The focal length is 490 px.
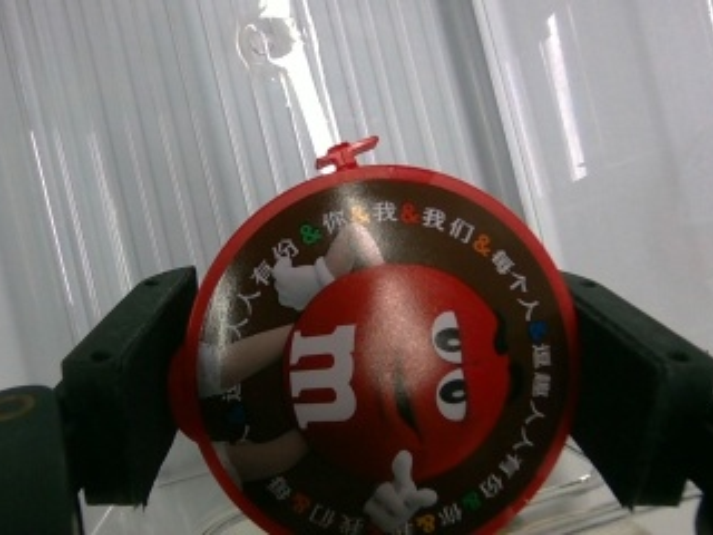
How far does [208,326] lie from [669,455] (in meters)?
0.06

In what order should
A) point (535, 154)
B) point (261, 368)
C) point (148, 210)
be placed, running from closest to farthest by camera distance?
point (261, 368) → point (148, 210) → point (535, 154)

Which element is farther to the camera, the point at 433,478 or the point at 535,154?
the point at 535,154

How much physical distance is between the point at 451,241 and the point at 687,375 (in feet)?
0.11

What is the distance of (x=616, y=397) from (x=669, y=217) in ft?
0.44

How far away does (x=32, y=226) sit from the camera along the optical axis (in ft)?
0.46

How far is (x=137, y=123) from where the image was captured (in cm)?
14.5

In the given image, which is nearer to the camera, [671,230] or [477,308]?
[477,308]

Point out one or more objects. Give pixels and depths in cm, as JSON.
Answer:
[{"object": "round red candy tub", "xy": [375, 357], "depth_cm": 6.5}]

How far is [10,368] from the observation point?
0.449 ft

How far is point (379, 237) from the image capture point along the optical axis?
0.216ft

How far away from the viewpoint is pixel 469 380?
6.7 cm

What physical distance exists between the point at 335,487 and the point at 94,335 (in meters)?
0.04

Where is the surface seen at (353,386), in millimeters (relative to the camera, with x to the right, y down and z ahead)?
(-1, 16, 65)

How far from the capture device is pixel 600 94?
6.86 inches

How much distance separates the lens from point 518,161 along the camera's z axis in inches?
6.56

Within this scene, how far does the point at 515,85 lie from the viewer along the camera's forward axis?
168mm

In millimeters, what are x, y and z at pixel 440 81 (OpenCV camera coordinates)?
(27, -62, 163)
